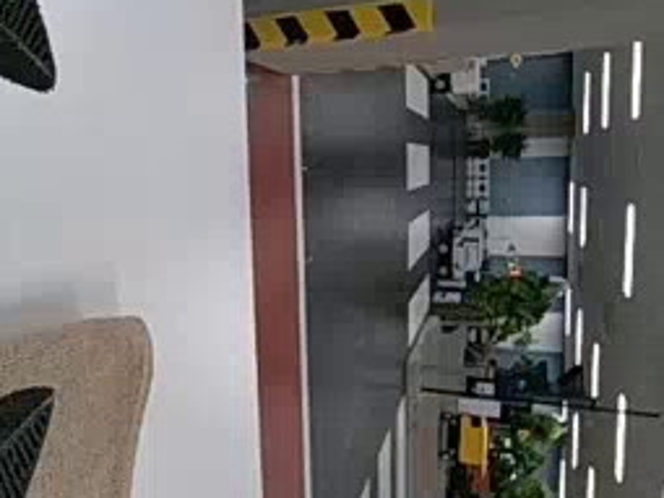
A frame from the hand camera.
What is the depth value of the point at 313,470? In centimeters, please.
352.9 centimeters.
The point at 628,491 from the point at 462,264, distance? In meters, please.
~3.931 meters
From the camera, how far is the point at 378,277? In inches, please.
Roughly 205.2 inches.
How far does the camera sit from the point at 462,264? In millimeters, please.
I'd say 9796 millimeters.
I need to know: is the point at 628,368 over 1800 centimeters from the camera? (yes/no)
no
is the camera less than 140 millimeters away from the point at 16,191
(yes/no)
no
